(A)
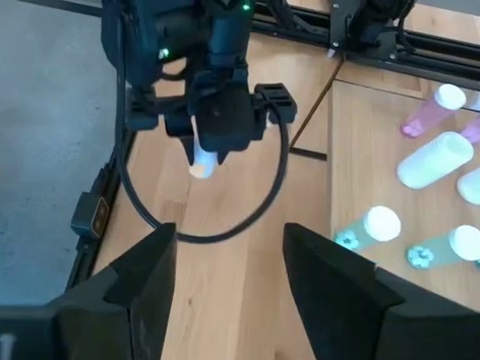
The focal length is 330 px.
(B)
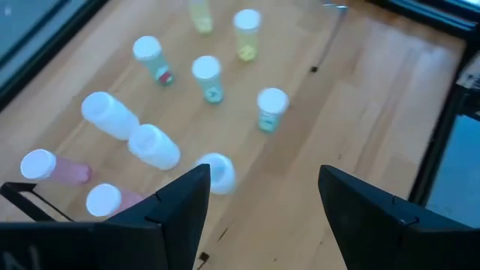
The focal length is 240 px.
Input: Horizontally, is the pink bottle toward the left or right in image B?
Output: left
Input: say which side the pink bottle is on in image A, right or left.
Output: right
